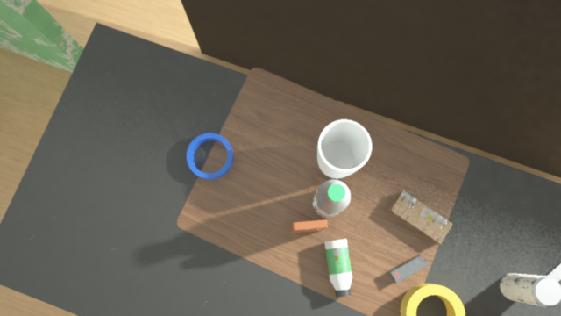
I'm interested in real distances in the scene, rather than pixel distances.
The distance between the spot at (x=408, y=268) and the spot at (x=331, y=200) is 25 centimeters.
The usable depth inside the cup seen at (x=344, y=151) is 13 centimeters.
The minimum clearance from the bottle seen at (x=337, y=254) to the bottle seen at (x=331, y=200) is 5 centimeters.
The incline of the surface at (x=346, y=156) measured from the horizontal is 0 degrees.
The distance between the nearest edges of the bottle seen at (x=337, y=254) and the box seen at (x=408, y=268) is 8 centimeters.
